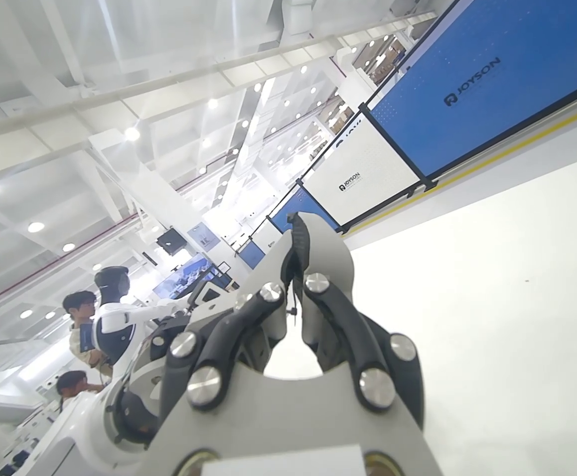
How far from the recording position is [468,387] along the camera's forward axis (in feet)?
0.661

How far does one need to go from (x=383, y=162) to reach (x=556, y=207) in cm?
243.8

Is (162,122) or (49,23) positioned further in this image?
(162,122)

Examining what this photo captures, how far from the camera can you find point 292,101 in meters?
8.186

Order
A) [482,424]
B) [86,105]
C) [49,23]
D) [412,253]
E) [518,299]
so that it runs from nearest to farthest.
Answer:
[482,424], [518,299], [412,253], [49,23], [86,105]

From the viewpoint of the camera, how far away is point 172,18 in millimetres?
4898

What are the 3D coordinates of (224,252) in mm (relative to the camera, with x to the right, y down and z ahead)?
(-1565, 355, 5775)

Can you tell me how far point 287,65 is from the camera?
695.4cm

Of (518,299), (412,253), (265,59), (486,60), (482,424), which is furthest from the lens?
(265,59)

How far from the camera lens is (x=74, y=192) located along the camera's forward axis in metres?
5.704

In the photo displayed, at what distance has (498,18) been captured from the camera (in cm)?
136.6

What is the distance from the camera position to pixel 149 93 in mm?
5335

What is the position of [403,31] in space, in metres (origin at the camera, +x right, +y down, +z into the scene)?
(4.675, -8.322, 8.567)

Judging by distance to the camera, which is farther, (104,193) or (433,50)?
(104,193)

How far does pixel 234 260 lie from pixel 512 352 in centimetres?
584.7

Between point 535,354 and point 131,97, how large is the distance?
707.4 cm

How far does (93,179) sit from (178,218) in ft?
7.478

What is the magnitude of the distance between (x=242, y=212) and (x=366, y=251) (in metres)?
7.746

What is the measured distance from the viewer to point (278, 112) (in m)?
8.136

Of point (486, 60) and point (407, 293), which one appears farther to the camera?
point (486, 60)

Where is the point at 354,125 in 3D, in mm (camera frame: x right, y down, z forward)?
(738, -1240, 2385)

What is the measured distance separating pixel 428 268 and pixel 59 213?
803.4cm

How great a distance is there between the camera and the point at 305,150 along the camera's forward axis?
8.478 metres
